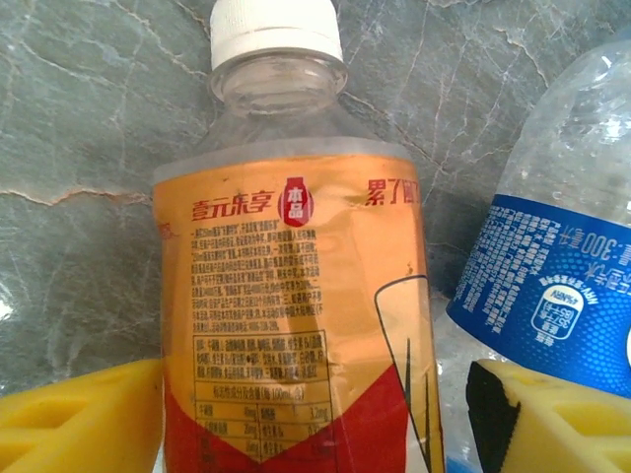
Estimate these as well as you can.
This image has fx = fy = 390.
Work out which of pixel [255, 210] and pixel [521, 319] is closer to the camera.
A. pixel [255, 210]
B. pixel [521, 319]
A
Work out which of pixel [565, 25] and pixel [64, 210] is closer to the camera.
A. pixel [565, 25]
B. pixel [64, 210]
B
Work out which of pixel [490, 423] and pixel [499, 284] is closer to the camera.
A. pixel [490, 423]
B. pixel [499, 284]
A
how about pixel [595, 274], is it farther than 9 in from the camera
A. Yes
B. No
B
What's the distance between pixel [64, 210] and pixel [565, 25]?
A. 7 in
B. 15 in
A
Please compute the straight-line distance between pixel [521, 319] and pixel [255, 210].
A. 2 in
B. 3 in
B
